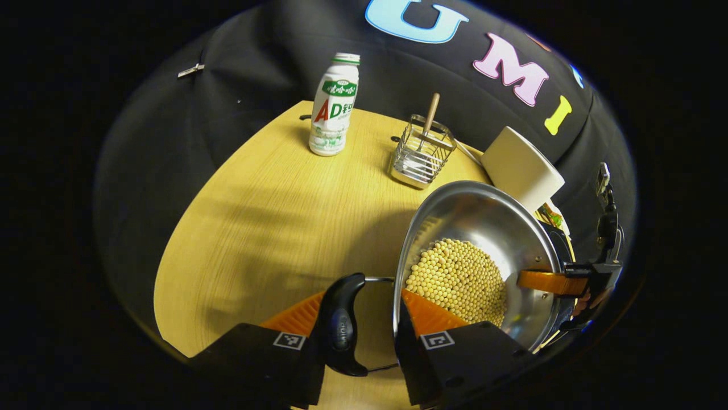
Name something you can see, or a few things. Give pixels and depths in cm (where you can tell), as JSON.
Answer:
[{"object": "drink bottle", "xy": [334, 108], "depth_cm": 22.0}, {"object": "steel pot", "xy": [483, 216], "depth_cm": 20.5}, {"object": "wire basket", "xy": [422, 151]}, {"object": "wooden table", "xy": [273, 216], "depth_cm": 19.7}]

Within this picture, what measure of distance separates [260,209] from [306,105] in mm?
422

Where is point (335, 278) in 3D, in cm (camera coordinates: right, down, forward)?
(-2.9, 8.1, 17.4)

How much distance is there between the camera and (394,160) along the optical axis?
0.289 meters

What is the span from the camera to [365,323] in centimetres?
14.9

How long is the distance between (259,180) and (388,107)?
0.521 m

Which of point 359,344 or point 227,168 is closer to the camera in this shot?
point 359,344

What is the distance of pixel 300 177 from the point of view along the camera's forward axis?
0.814ft

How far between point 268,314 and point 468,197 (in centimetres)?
25.5

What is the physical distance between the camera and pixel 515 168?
317 mm

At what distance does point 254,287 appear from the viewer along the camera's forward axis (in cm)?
14.1

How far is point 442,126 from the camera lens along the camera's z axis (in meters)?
0.278

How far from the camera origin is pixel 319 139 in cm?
26.5

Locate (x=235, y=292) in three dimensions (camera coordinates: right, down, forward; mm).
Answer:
(-127, 93, 129)

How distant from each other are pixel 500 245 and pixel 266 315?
1.022 feet

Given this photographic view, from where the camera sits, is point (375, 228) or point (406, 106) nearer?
point (375, 228)

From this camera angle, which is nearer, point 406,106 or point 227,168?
point 227,168

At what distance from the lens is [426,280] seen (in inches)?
6.72
